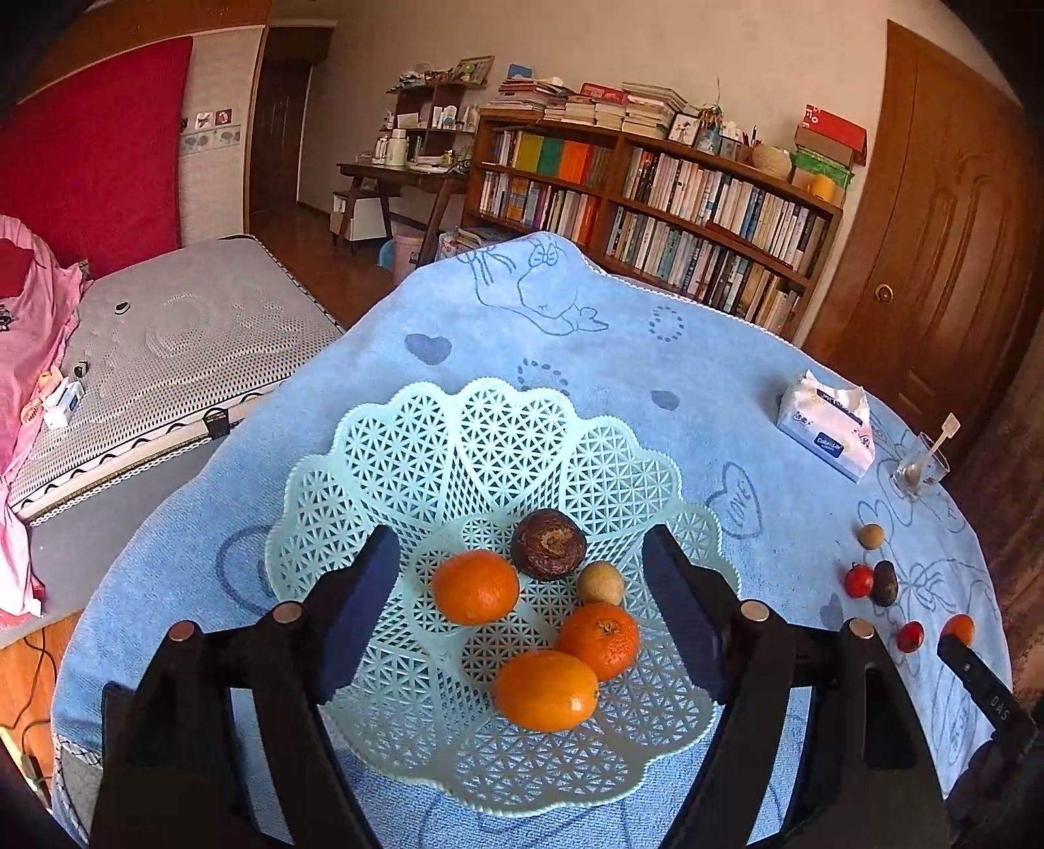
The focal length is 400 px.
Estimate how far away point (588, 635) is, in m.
0.159
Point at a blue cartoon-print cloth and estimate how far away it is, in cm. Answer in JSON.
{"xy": [523, 311], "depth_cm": 37.5}
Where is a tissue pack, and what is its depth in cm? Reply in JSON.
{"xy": [821, 416], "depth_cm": 34.1}
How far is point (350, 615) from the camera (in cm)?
7.5
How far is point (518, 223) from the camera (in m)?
1.707
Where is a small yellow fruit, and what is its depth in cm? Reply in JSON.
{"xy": [599, 582], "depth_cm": 19.0}
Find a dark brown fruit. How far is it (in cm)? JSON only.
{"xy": [549, 546], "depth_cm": 19.9}
